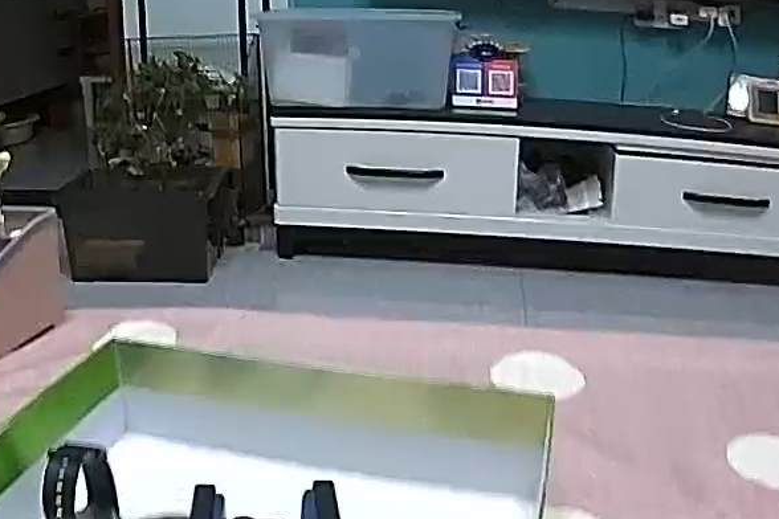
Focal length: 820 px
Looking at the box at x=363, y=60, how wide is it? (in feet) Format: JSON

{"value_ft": 0.8}

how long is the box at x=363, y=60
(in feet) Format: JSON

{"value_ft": 1.5}

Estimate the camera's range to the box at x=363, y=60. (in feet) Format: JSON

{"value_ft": 6.3}

